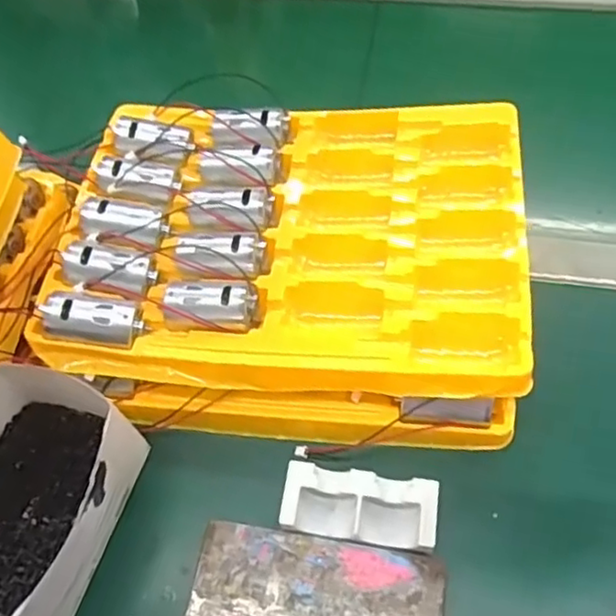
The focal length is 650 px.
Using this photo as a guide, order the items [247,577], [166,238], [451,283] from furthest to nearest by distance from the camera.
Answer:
[166,238] > [451,283] > [247,577]

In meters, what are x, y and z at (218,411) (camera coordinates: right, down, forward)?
(-0.061, 0.070, 0.443)

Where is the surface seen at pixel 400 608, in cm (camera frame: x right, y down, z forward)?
(5.4, 17.5, 37.7)

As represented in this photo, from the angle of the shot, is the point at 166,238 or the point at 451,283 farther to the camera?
the point at 166,238

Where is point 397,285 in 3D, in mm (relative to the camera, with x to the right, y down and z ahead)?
(60, -15, 433)

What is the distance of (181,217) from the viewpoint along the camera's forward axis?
48.4cm

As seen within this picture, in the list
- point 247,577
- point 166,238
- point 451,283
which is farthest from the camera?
point 166,238

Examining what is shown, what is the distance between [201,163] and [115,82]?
41.3cm

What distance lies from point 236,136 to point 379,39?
0.229 metres

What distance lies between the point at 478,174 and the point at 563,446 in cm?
21.6

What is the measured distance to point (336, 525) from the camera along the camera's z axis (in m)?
0.402

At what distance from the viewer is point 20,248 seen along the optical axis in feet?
1.570

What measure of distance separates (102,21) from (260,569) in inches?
26.40

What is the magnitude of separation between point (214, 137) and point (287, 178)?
0.238ft

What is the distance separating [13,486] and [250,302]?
195 millimetres

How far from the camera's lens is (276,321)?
0.431m

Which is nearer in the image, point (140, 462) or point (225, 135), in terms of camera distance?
point (140, 462)

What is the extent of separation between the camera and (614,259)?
0.510m

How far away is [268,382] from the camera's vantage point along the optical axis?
42.5 cm

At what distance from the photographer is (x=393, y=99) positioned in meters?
0.629

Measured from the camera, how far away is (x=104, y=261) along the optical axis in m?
0.449

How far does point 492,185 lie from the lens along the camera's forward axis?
1.558ft

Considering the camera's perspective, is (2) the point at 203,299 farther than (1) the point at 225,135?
No
